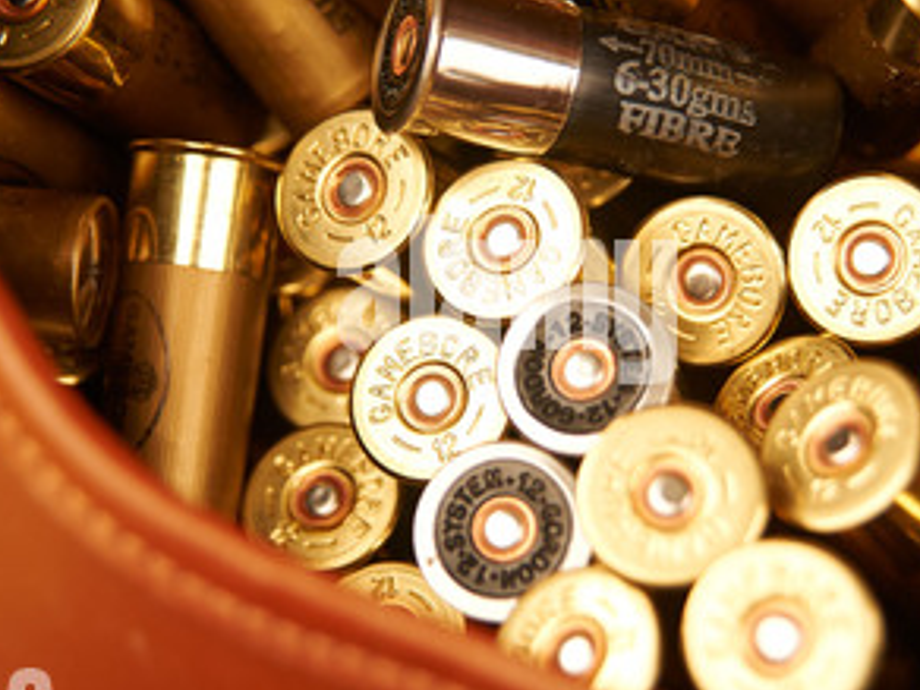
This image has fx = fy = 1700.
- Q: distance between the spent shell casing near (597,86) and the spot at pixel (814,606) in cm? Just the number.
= 7.0
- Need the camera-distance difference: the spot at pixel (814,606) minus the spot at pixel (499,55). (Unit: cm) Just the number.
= -2.8
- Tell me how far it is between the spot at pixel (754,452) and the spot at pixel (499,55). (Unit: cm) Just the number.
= 5.8
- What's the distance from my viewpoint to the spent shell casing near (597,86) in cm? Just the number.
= 20.9
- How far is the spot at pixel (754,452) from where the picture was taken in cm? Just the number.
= 18.8
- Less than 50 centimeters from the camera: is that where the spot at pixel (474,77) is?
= yep
